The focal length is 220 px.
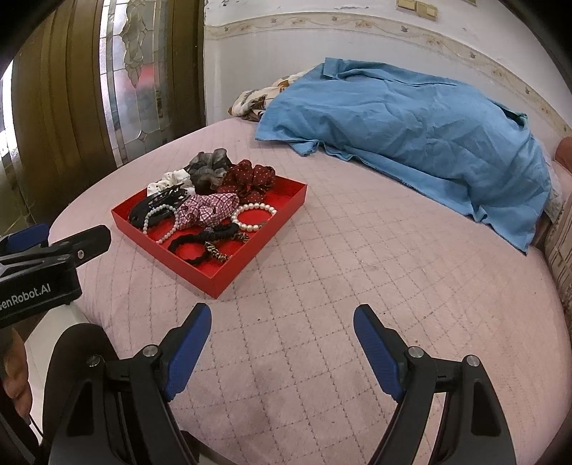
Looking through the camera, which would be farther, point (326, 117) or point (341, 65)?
point (341, 65)

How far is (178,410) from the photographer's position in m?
0.142

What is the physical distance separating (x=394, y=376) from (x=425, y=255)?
320 millimetres

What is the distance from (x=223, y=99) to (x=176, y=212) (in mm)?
1118

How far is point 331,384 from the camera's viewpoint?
16.9 centimetres

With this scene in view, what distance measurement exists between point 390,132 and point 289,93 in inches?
14.97

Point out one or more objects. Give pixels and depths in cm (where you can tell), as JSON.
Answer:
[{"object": "blue sheet", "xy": [411, 136], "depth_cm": 45.8}, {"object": "red tray", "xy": [233, 266], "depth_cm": 23.4}, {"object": "black hair tie", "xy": [200, 246]}, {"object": "white pearl bracelet", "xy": [252, 216]}]

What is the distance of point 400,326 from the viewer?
217 millimetres

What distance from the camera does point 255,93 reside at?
0.732 m

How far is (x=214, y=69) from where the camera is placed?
0.893 m

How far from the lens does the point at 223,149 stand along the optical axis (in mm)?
382

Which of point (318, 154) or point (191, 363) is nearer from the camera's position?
point (191, 363)

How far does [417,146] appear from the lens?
462 mm

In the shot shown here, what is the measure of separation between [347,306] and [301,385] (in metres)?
0.105

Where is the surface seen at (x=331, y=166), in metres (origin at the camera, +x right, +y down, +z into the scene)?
(0.125, -0.205, 0.519)

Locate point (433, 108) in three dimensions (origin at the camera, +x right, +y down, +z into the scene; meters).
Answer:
(0.421, -0.389, 0.412)

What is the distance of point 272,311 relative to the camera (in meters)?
0.224

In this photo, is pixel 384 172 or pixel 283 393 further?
pixel 384 172
